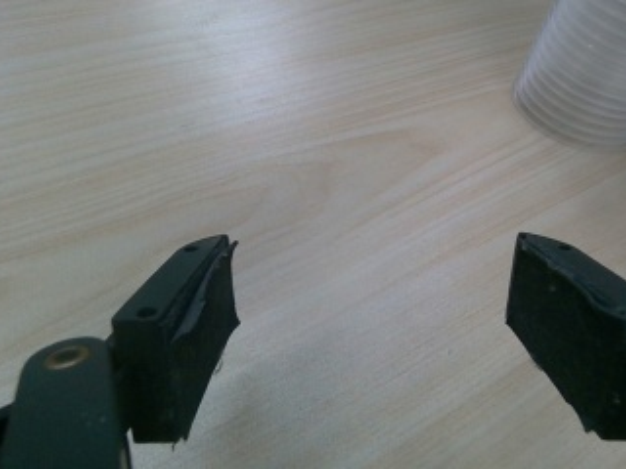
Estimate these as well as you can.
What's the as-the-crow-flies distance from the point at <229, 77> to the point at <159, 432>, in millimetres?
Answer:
Straight line: 187mm.
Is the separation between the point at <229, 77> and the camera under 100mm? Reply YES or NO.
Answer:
NO
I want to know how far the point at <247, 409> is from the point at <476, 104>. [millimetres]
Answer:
It's about 187mm.
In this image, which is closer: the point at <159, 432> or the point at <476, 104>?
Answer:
The closer one is the point at <159, 432>.
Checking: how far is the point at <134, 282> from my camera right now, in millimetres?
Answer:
Looks like 152mm.
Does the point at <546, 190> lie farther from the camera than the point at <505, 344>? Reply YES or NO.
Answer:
YES
